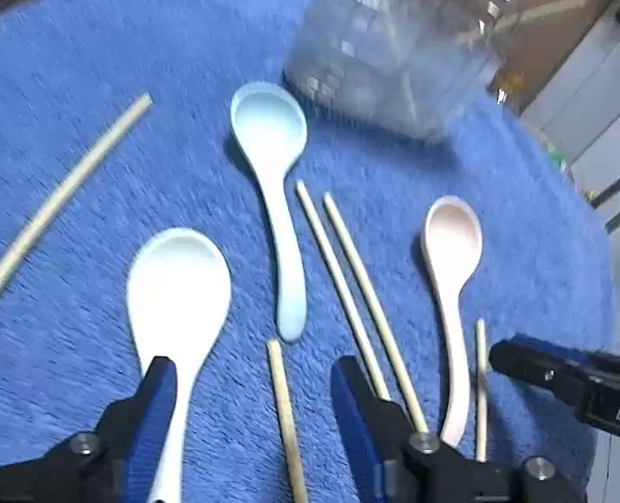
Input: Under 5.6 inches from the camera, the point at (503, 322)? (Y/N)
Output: N.
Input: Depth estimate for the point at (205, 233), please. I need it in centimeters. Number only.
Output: 19.6
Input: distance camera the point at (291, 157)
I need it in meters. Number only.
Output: 0.234
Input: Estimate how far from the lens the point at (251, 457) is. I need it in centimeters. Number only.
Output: 15.1
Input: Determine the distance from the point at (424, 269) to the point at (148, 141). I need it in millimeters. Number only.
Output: 180
